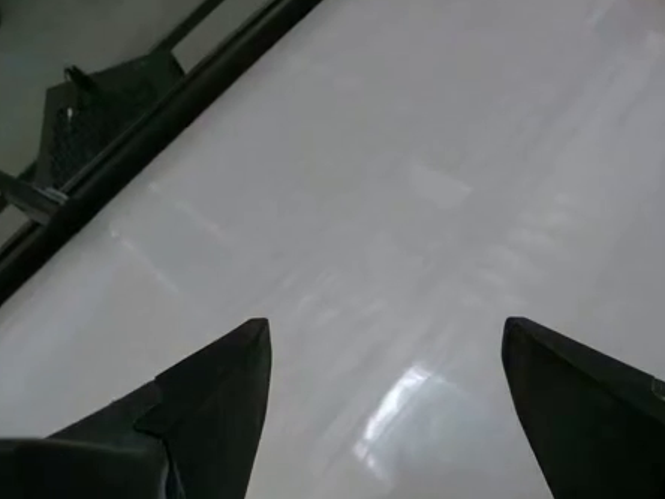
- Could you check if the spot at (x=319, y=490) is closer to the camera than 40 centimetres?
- Yes.
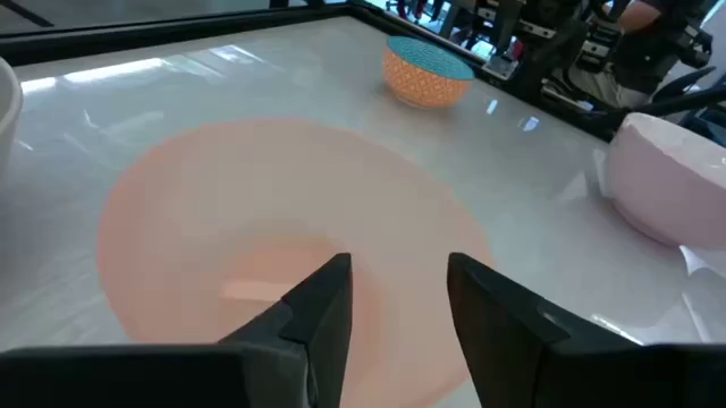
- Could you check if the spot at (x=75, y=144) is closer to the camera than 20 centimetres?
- No.
